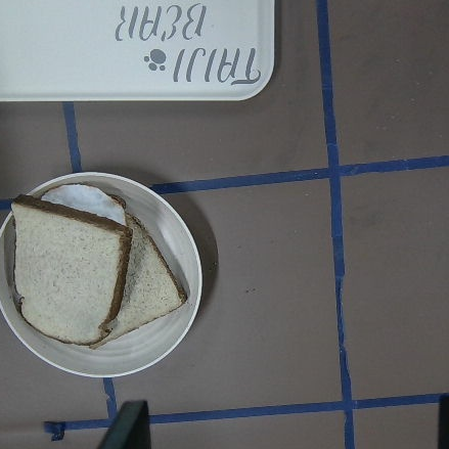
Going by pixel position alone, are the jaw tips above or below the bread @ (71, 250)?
below
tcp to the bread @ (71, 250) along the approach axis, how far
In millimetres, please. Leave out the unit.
270
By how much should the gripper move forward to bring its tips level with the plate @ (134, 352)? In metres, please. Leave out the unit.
0.305
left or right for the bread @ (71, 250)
left
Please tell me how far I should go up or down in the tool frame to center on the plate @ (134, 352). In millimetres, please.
91 down
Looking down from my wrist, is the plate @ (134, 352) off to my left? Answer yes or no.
yes
